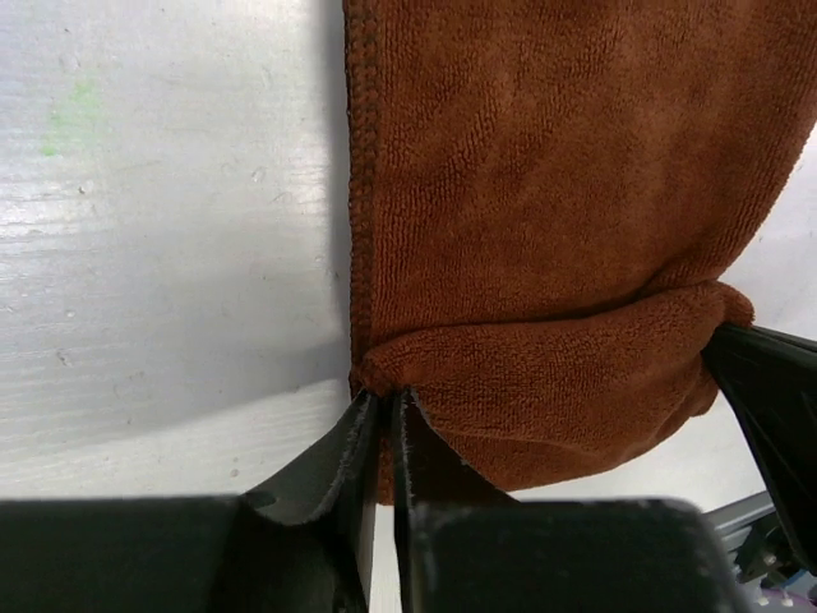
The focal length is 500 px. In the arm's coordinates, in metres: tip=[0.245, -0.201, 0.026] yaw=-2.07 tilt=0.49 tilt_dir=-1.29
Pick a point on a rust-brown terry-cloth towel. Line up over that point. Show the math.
Rust-brown terry-cloth towel: at (568, 162)
Spot straight below the gripper: (371, 360)
Gap right in the picture ~ 0.059 m
Gap up in the picture ~ 0.062 m
Picture right, in the arm's axes = (cos(yaw), sin(yaw)) = (cos(-2.07), sin(-2.07)) = (-0.479, -0.878)
Picture up, in the arm's axes = (-sin(yaw), cos(yaw)) = (0.878, -0.479)
Move = gap right * picture right + gap up * picture up = 0.059 * (-0.479, -0.878) + 0.062 * (0.878, -0.479) = (0.026, -0.082) m
Target = tip + move = (0.245, -0.201) + (0.026, -0.082) = (0.271, -0.283) m
Distance to move = sqrt(0.026**2 + (-0.082)**2) = 0.086 m
Already lined up (within 0.02 m)? 0.086 >= 0.02, so no
